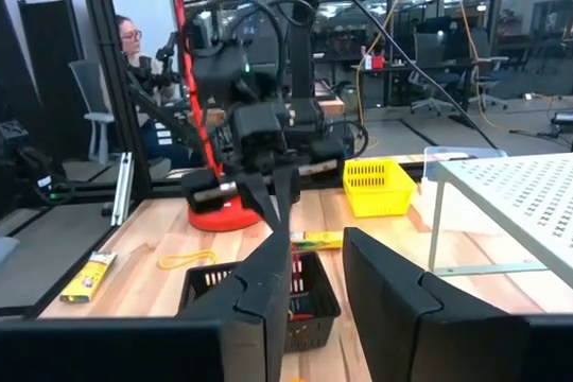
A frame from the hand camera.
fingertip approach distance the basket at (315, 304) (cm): 23
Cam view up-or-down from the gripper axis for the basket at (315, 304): down
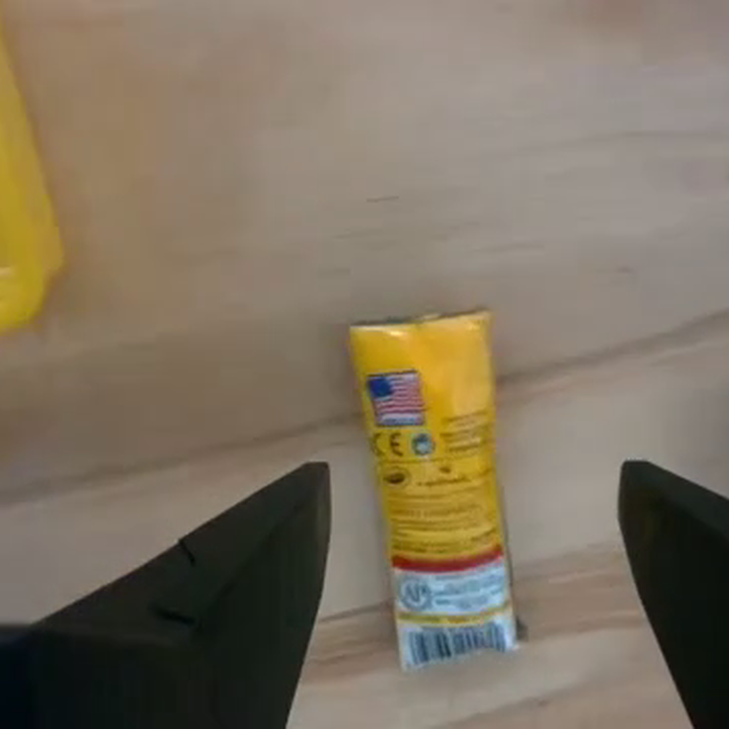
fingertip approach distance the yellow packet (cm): 5
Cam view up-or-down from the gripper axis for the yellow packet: down
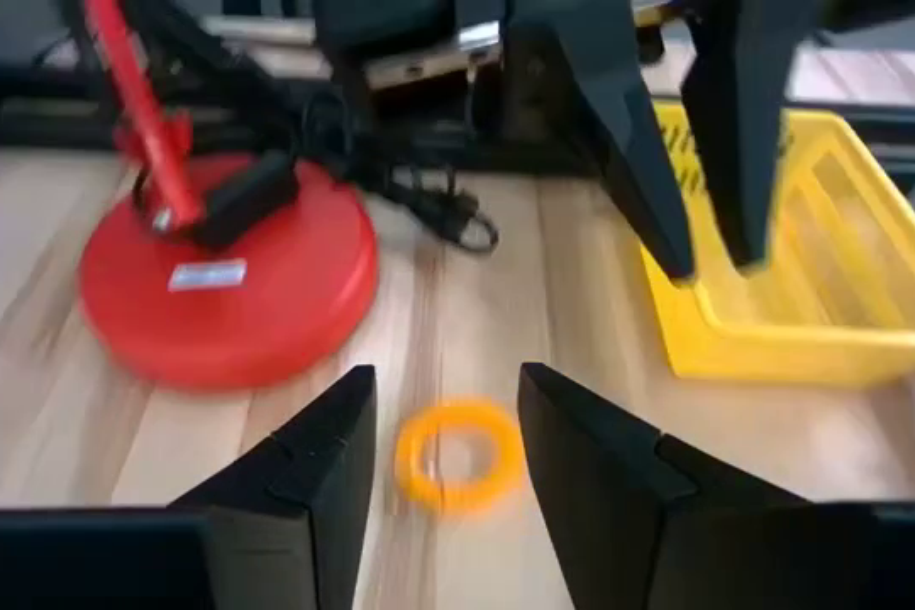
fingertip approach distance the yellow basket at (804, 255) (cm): 19
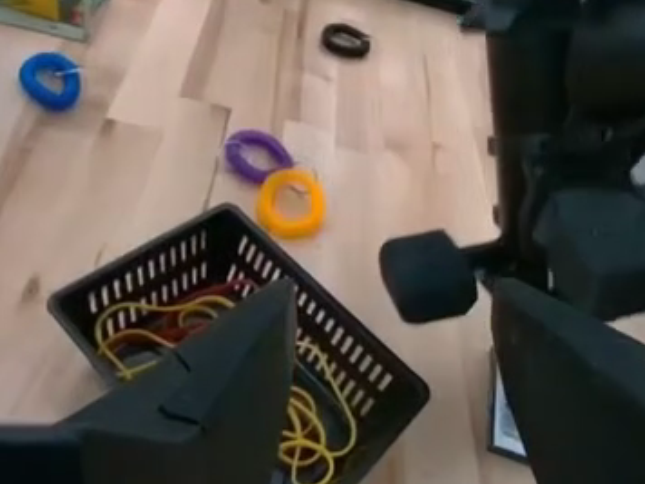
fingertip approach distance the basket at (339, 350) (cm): 17
